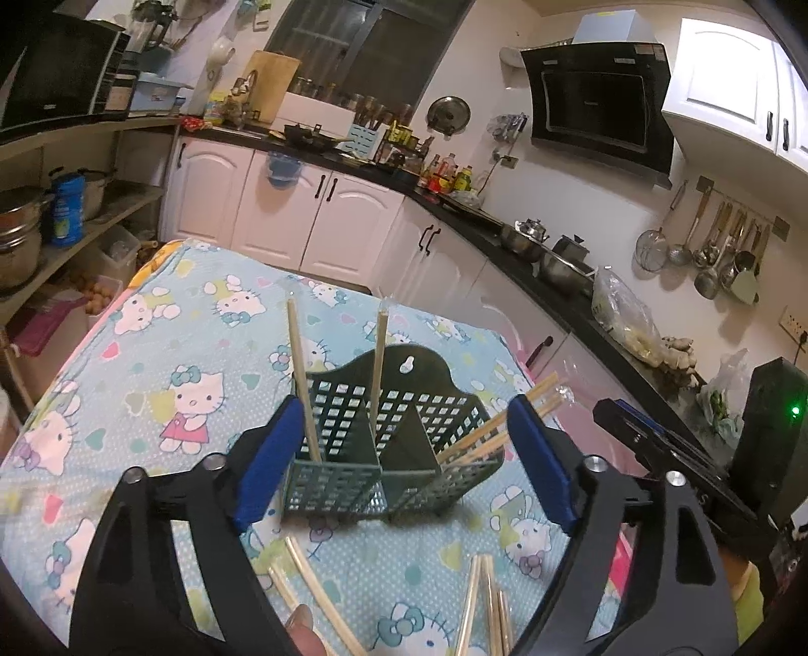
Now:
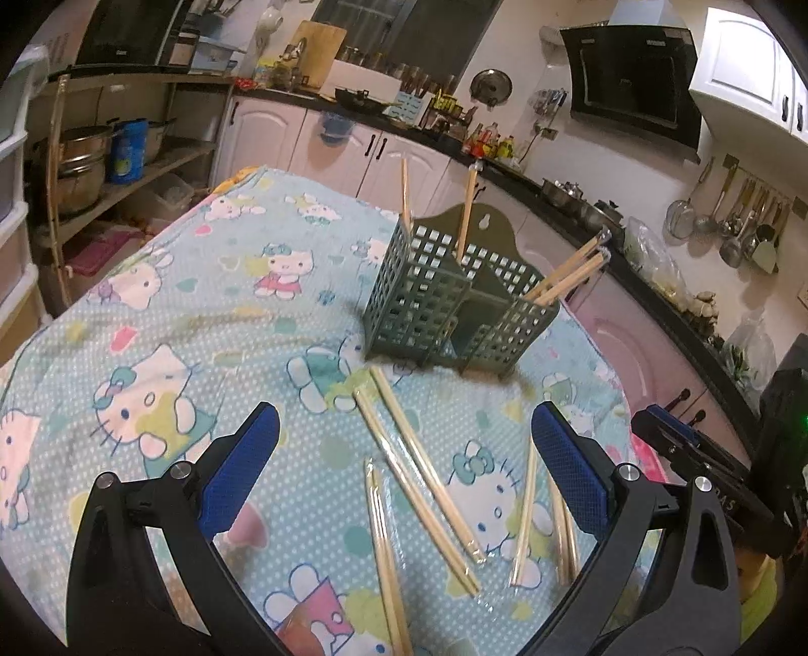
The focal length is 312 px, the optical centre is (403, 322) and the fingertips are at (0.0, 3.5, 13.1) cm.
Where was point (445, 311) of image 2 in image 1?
[357, 488]
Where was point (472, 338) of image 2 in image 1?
[399, 497]
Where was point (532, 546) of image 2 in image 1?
out of view
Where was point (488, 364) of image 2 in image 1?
[423, 507]
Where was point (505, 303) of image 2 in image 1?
[431, 473]
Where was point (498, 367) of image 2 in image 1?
[435, 505]
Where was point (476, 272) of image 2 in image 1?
[397, 427]
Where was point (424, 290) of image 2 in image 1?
[327, 475]
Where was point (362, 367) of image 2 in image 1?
[276, 537]
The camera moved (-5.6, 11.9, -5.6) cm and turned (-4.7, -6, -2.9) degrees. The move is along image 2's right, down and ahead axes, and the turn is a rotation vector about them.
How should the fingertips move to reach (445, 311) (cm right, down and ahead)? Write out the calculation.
Same point in image 1: (357, 488)
Lens distortion: too large to triangulate
Estimated depth ≈ 28.3 cm
Right of the camera = (x - centre x) · depth / focal length = (445 - 403) · 28.3 / 312 = 3.8 cm
Down from the camera = (y - centre y) · depth / focal length = (311 - 322) · 28.3 / 312 = -1.0 cm
Offset = (right, down, depth) - fingertips = (3.8, -1.0, 28.3) - (0.0, 3.5, 13.1) = (3.8, -4.5, 15.2) cm
Would closing now pinch that exact spot? no
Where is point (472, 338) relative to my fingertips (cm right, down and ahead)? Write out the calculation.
Same point in image 1: (399, 497)
Lens distortion: too large to triangulate
Estimated depth ≈ 31.0 cm
Right of the camera = (x - centre x) · depth / focal length = (472 - 403) · 31.0 / 312 = 6.9 cm
Down from the camera = (y - centre y) · depth / focal length = (338 - 322) · 31.0 / 312 = 1.6 cm
Offset = (right, down, depth) - fingertips = (6.9, 1.6, 31.0) - (0.0, 3.5, 13.1) = (6.9, -1.9, 17.9) cm
Would closing now pinch that exact spot? no
